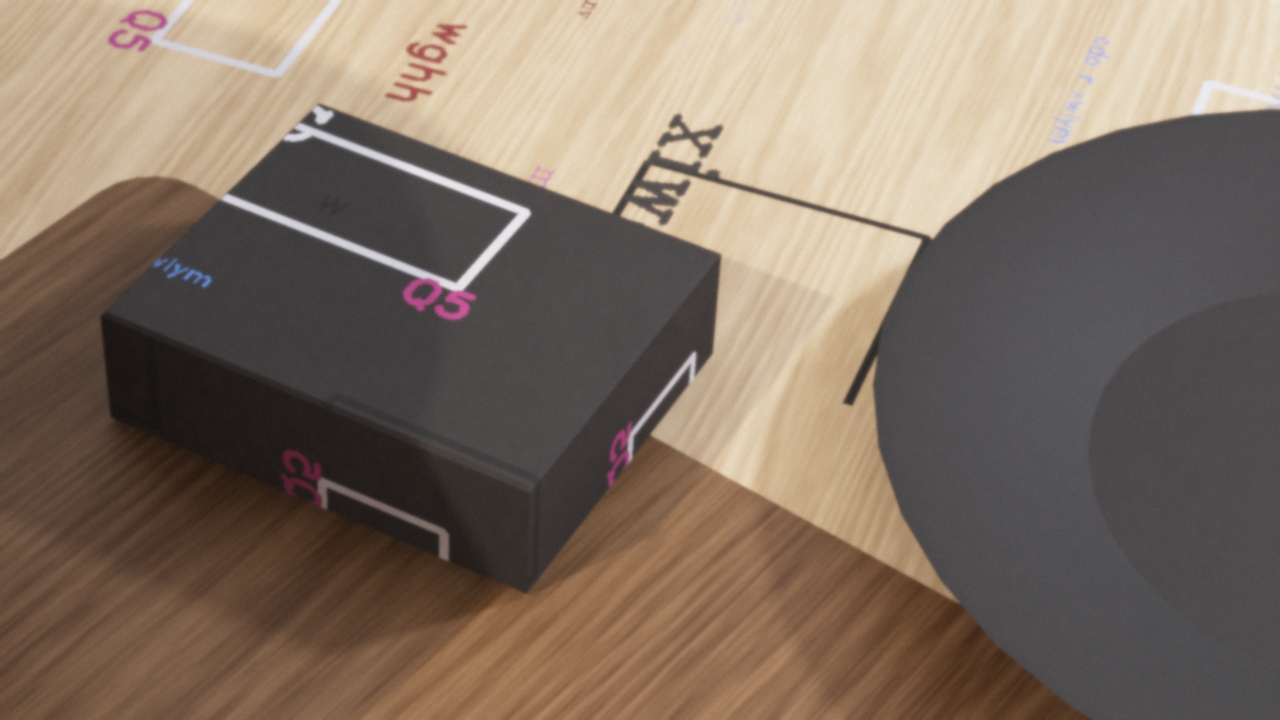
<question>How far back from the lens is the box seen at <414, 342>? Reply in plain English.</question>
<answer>Looks like 53.1cm.</answer>
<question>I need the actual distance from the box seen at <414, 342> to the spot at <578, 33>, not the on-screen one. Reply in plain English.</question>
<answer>Straight line: 13.8cm.</answer>
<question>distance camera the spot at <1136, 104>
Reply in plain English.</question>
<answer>I'd say 63.8cm.</answer>
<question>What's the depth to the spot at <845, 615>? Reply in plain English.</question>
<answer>52.3cm, roughly.</answer>
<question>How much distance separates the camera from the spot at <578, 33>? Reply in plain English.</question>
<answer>I'd say 64.7cm.</answer>
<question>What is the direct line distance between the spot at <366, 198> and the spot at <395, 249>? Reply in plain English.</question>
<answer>Roughly 1.6cm.</answer>
